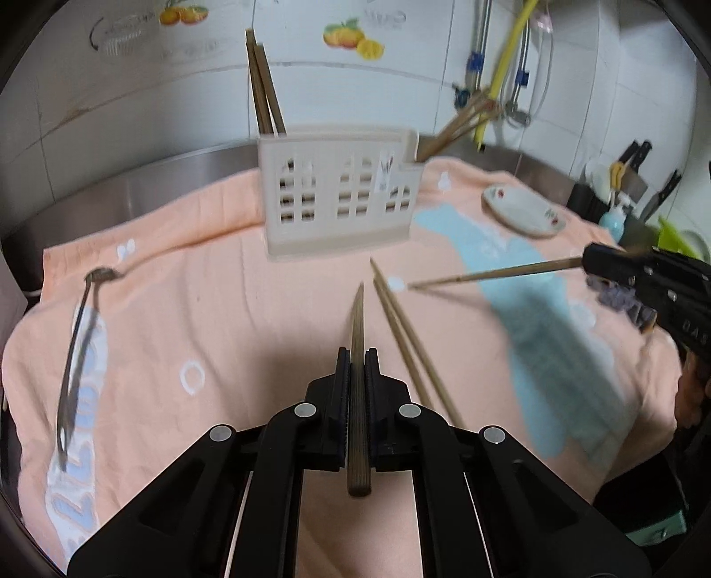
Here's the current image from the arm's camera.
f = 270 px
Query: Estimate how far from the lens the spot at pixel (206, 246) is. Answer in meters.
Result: 0.308m
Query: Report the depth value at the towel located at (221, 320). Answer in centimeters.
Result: 23.0cm
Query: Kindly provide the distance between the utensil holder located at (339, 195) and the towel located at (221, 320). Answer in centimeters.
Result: 17.3cm
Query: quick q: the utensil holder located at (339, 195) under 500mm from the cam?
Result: yes
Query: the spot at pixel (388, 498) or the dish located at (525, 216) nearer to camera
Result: the spot at pixel (388, 498)
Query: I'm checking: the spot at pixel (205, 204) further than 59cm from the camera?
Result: no
